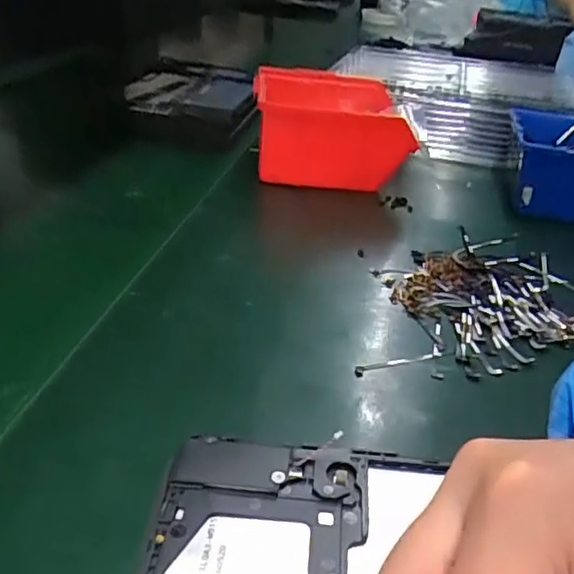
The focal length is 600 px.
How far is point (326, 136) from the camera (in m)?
0.500
